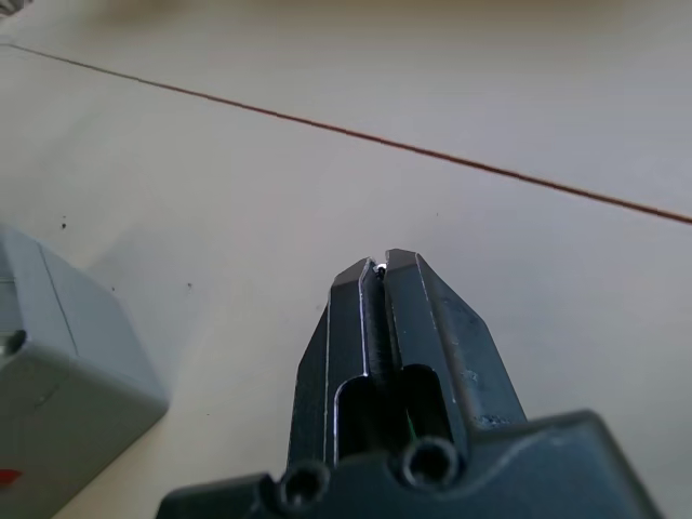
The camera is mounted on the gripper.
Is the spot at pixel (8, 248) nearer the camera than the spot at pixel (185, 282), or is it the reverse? The spot at pixel (8, 248)
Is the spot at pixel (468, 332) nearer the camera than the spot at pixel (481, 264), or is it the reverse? The spot at pixel (468, 332)
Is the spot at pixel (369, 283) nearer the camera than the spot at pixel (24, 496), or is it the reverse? The spot at pixel (369, 283)
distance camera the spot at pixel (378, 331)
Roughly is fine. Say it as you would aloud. Seven centimetres
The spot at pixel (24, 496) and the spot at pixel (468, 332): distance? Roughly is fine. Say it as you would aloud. Thirteen centimetres
